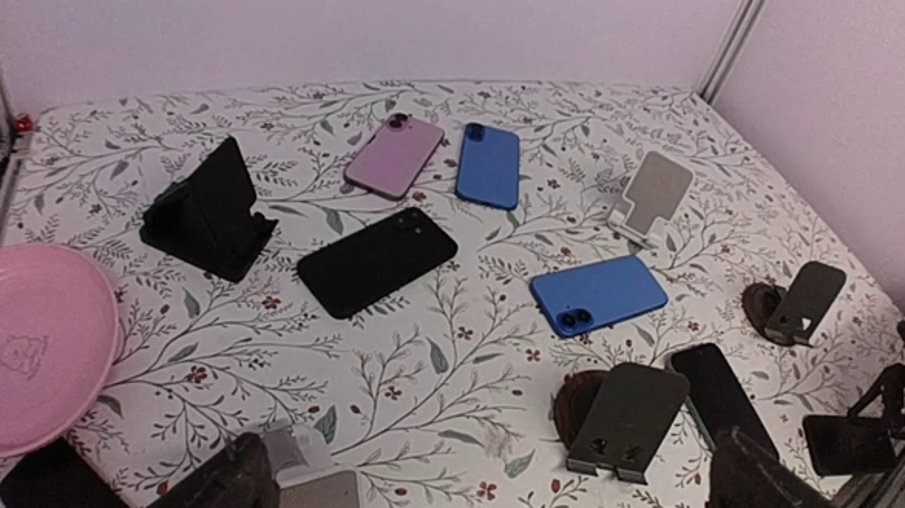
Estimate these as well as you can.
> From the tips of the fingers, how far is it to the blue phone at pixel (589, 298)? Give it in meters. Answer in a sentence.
Distance is 0.424 metres.
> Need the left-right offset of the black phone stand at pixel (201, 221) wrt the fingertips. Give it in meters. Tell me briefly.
Looks like 0.225 metres to the left.
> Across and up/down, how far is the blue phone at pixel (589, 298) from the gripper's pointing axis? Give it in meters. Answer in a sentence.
It's 0.095 metres to the right and 0.215 metres down in the gripper's frame.
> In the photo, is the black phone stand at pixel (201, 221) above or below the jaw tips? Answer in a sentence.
In the photo, the black phone stand at pixel (201, 221) is above the jaw tips.
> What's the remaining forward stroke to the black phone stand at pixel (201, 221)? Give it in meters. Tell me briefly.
0.262 metres or so.
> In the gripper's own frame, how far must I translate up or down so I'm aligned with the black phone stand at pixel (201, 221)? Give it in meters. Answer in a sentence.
It's 0.084 metres down.
